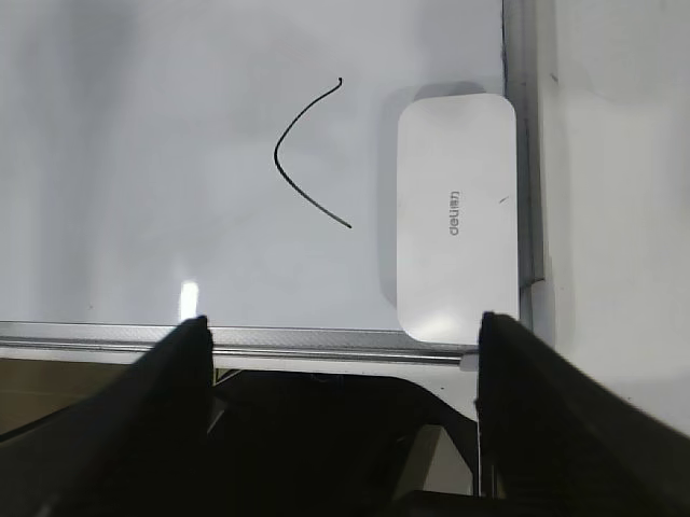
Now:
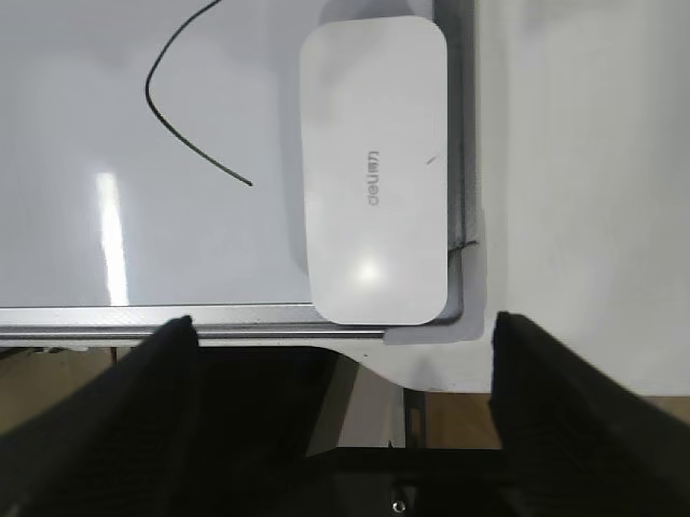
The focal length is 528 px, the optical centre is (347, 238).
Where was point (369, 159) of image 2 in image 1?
[451, 198]
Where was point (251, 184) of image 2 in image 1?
[350, 227]
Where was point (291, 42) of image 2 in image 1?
[390, 118]
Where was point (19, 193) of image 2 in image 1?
[165, 232]
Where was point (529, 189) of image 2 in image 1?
[592, 238]
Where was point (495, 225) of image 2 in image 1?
[561, 269]
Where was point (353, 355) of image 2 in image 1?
[431, 389]
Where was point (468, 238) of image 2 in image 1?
[537, 276]
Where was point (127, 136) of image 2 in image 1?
[255, 189]
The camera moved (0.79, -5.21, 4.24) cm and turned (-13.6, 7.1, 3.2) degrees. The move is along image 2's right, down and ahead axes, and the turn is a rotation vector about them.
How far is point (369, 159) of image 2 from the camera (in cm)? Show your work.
Same point in image 1: (451, 198)
Lens distortion: small
Corrected for the turn = (451, 198) rotated by (13.6, -7.1, -3.2) degrees = (381, 65)
Parallax in y = 65 − 159 = -94 px
Pixels from centre = 65 − 238 = -173 px
Depth = (focal length × move down − pixels from centre × move ahead) ÷ parallax = (528 × (-5.21) − (-173) × 4.24) ÷ (-94) = (-2750.88 − (-733.52)) ÷ (-94) = -2017.36 ÷ (-94) = 21.5 cm
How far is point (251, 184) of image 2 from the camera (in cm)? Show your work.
Same point in image 1: (350, 227)
Lens distortion: small
Corrected for the turn = (350, 227) rotated by (13.6, -7.1, -3.2) degrees = (279, 100)
Parallax in y = 100 − 184 = -84 px
Pixels from centre = 100 − 238 = -138 px
Depth = (focal length × move down − pixels from centre × move ahead) ÷ parallax = (528 × (-5.21) − (-138) × 4.24) ÷ (-84) = (-2750.88 − (-585.12)) ÷ (-84) = -2165.76 ÷ (-84) = 25.8 cm
